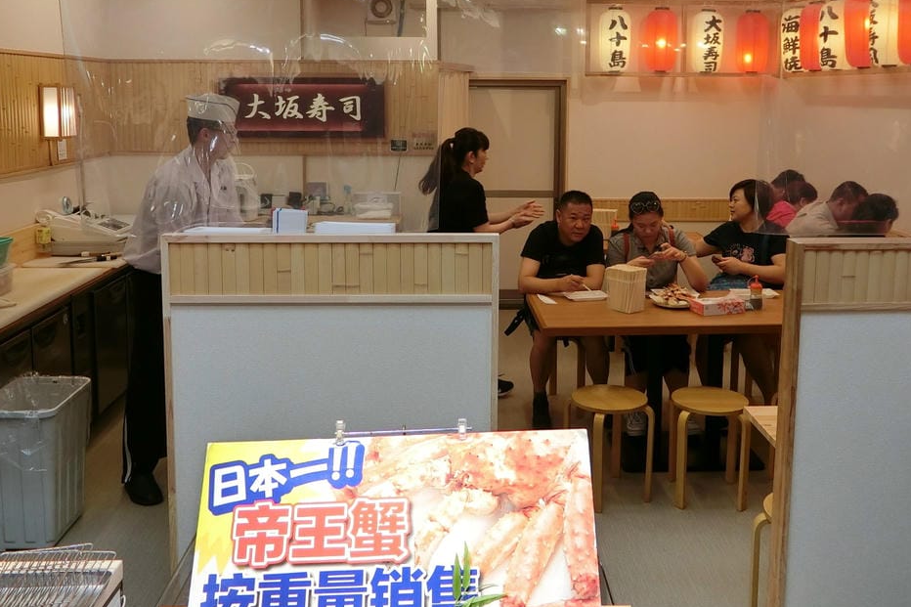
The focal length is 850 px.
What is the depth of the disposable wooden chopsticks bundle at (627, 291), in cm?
423.7
